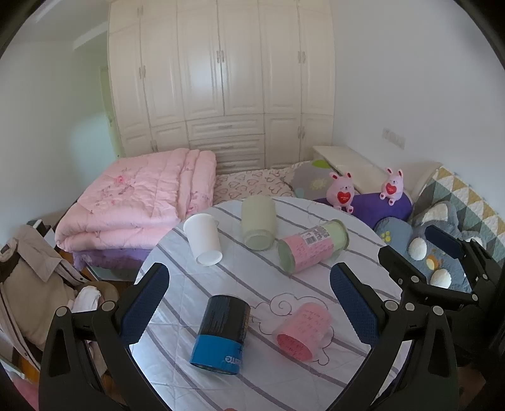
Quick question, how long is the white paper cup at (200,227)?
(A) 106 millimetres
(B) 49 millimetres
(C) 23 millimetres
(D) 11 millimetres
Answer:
A
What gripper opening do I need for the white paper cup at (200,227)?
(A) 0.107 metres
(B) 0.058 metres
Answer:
B
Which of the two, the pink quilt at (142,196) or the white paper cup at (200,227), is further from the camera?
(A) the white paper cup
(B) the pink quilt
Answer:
B
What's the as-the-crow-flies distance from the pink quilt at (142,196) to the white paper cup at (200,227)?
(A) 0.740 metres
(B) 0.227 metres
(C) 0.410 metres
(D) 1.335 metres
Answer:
A
